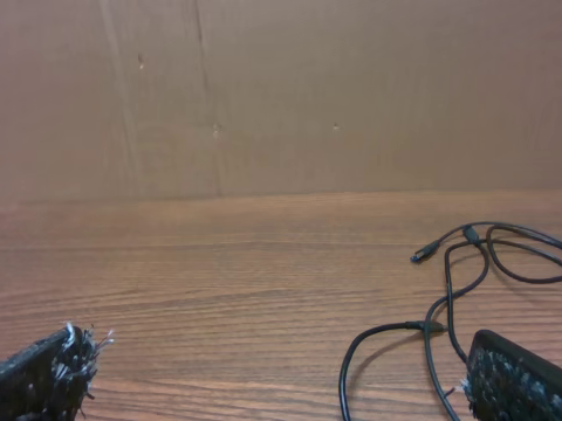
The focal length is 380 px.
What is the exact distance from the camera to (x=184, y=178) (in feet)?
2.135

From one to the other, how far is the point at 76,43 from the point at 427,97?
53.3cm

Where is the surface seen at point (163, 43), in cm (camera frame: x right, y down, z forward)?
(-17.4, -24.7, 56.1)

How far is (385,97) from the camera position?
0.561 m

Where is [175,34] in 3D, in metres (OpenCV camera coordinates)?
(-0.155, -0.258, 0.554)

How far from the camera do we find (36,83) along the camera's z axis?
0.605 m

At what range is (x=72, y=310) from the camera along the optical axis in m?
0.406

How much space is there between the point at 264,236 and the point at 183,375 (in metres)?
0.233

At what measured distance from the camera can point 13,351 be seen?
35.8 cm

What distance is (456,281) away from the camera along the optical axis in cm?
40.0

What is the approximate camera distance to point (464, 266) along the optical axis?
0.422m

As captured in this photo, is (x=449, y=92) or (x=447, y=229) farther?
(x=449, y=92)

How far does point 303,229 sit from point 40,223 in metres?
0.427

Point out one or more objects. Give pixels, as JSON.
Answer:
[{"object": "cables", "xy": [449, 294]}]

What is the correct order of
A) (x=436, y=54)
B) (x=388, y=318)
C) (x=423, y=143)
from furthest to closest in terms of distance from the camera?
(x=423, y=143) → (x=436, y=54) → (x=388, y=318)

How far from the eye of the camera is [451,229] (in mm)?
496

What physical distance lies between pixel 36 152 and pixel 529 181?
82.1 centimetres

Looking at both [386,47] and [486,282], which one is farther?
[386,47]
